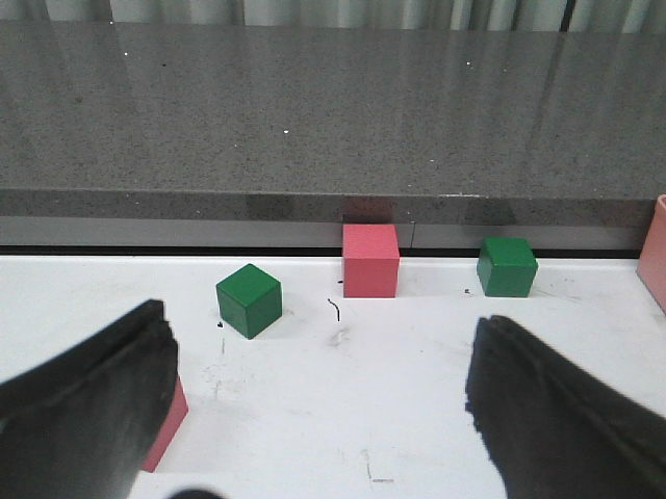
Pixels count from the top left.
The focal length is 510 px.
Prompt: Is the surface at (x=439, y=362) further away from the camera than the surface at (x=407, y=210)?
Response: No

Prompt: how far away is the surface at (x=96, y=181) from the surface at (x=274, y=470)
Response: 14.7 inches

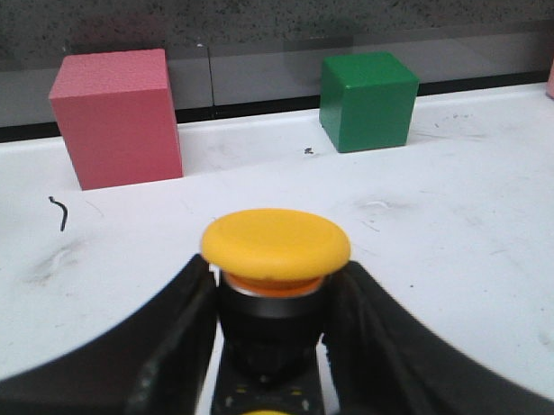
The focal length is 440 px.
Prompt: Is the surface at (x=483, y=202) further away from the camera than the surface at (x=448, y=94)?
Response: No

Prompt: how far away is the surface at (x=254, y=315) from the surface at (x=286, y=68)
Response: 9.9 inches

